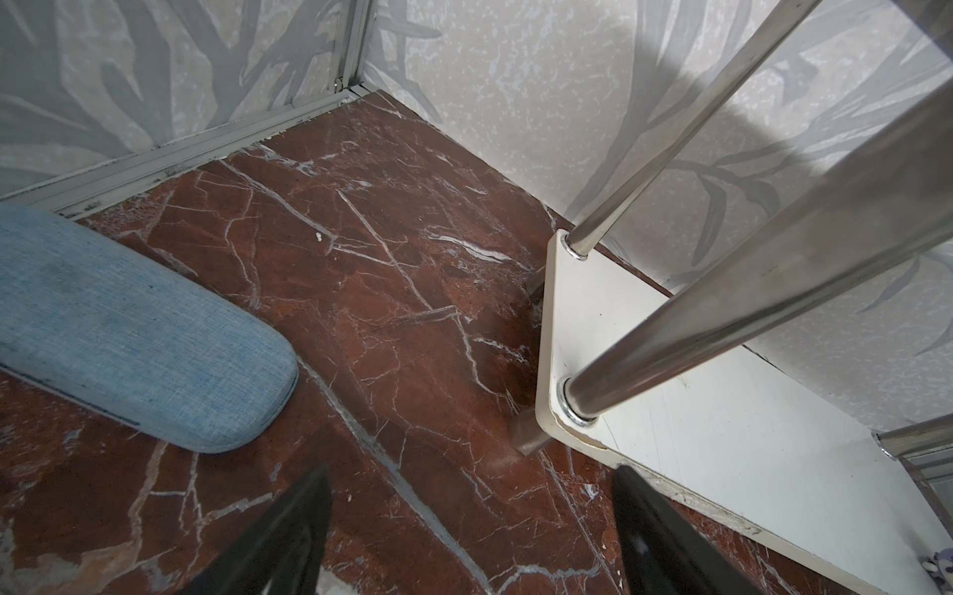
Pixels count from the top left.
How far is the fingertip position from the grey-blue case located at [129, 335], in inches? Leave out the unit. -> 6.3
